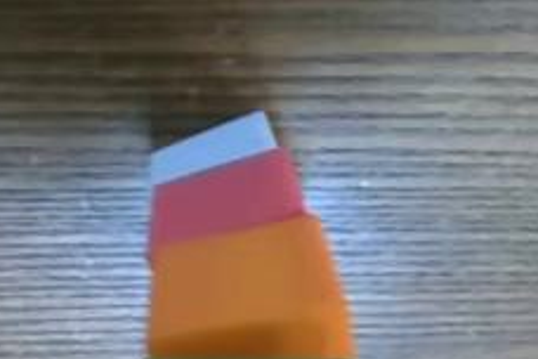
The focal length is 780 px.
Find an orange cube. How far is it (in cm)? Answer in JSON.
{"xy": [248, 301], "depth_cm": 10.4}
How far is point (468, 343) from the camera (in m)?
0.195
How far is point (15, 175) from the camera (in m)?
0.166
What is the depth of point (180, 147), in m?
0.160
